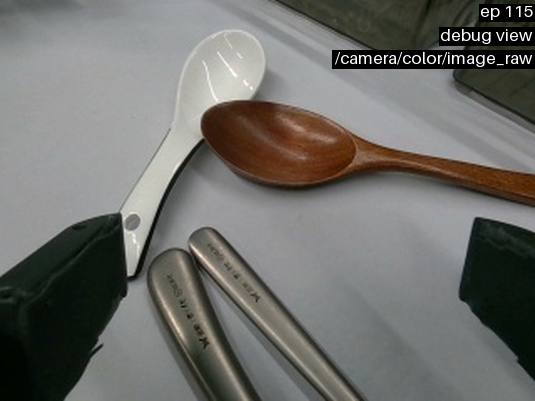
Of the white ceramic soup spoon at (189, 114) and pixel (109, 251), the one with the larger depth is the white ceramic soup spoon at (189, 114).
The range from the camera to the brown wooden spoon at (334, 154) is 15.0 cm.
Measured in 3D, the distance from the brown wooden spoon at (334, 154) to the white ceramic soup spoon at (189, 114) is 6.9 cm.
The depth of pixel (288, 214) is 14.5 cm.
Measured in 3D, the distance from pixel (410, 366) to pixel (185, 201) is 10.1 cm.
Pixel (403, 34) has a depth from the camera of 19.1 cm.
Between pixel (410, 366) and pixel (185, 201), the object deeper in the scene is pixel (185, 201).
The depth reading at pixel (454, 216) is 14.3 cm.
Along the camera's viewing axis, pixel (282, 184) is 14.5 cm out.
